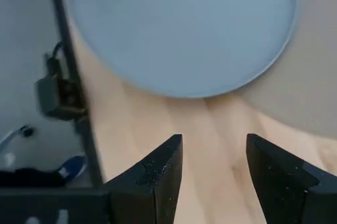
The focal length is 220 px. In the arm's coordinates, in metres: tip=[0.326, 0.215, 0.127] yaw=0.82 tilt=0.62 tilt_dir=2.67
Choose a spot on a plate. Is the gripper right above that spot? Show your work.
Plate: pixel (185, 36)
Where the gripper would land: (231, 151)
Error right in the image ≈ -0.052 m
Error up in the image ≈ 0.142 m
Image right, in the arm's axes = (cos(yaw), sin(yaw)) = (cos(0.82), sin(0.82)) = (0.682, 0.731)
Image up, in the arm's axes = (-sin(yaw), cos(yaw)) = (-0.731, 0.682)
Move = error right × image right + error up × image up = -0.052 × (0.682, 0.731) + 0.142 × (-0.731, 0.682) = (-0.139, 0.059) m
New position = tip + move = (0.326, 0.215) + (-0.139, 0.059) = (0.187, 0.274) m
Distance to move = √((-0.139)² + 0.059²) = 0.151 m
Lined up (within 0.02 m)? 0.151 ≥ 0.02, so no
